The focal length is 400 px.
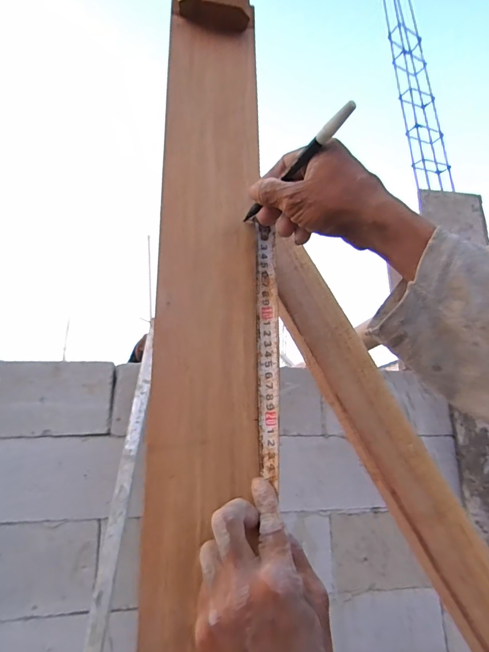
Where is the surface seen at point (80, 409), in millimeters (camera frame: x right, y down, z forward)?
(-448, 229, 1083)

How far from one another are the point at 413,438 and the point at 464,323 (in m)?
0.203

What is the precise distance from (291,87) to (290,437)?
2135 mm

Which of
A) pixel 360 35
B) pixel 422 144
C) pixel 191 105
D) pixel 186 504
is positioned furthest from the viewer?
pixel 360 35

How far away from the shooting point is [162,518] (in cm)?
31.6

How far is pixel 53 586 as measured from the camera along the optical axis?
96.1 cm

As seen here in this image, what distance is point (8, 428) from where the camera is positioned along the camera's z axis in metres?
1.041

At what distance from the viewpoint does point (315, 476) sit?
117.0cm

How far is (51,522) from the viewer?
3.274 ft

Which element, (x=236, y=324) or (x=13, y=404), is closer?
(x=236, y=324)

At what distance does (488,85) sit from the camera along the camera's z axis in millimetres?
1585

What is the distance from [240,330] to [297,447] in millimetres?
886

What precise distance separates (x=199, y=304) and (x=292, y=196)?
129mm

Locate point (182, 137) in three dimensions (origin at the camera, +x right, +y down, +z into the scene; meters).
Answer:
(-0.068, -0.204, 0.433)

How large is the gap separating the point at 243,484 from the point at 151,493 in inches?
2.99

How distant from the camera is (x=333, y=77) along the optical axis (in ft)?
7.314

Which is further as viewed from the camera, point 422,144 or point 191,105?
point 422,144

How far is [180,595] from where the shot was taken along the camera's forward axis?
307 millimetres

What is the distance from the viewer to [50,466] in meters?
1.037

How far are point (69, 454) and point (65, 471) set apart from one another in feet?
0.142

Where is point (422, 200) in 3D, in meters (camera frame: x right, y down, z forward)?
(0.678, -0.481, 1.543)

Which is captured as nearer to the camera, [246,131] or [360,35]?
[246,131]

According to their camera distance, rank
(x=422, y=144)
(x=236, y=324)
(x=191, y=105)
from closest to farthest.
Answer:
(x=236, y=324)
(x=191, y=105)
(x=422, y=144)
